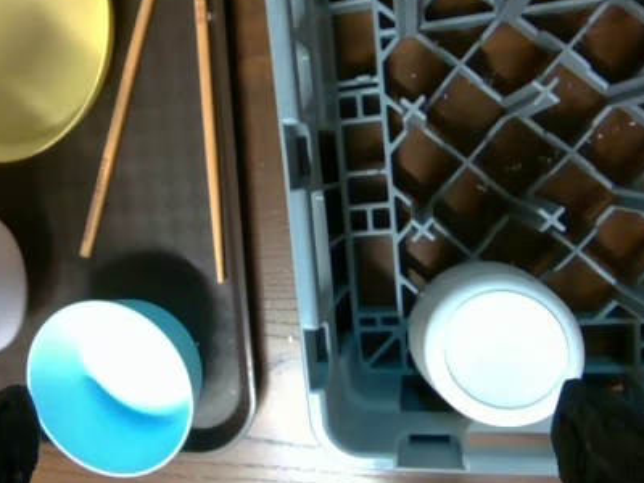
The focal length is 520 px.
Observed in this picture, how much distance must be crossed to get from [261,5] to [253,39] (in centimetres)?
2.1

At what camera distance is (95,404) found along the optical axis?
360 mm

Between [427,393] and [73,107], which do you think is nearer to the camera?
[427,393]

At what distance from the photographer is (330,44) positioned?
30.3 cm

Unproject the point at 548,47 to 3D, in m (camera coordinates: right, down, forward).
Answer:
(0.122, -0.105, 0.290)

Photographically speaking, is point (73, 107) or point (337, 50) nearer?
point (337, 50)

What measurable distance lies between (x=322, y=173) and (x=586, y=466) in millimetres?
227

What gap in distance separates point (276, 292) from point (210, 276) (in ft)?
0.154

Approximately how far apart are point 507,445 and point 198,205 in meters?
0.227

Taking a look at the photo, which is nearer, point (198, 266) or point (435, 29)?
point (435, 29)

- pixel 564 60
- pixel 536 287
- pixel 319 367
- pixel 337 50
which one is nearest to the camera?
pixel 536 287

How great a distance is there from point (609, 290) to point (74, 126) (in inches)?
13.95

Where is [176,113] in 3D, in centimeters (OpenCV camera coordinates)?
(-9.6, -8.4, 33.8)

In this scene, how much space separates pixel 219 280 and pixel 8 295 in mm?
144

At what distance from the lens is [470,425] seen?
265 mm

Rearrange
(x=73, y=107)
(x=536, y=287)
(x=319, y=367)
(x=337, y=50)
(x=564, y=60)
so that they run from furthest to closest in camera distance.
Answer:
(x=73, y=107)
(x=337, y=50)
(x=564, y=60)
(x=319, y=367)
(x=536, y=287)

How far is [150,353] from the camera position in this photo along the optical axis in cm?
35.9

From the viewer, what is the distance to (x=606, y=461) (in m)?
0.084

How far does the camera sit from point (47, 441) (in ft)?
1.294

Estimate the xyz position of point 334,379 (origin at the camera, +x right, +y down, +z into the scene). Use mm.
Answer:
(6, 71, 271)

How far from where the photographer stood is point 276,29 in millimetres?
227

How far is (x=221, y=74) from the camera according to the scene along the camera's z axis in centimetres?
32.5

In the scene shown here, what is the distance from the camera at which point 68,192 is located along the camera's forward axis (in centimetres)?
36.1
